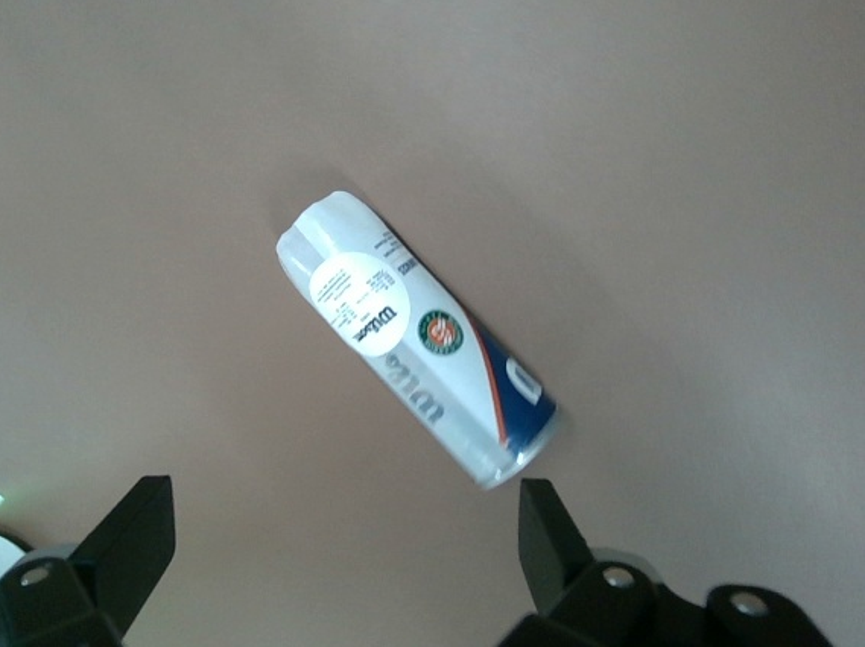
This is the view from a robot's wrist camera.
**Question:** In this image, is the can @ (434,354) less than 90 millimeters from the tips of the fingers?
**Answer:** no

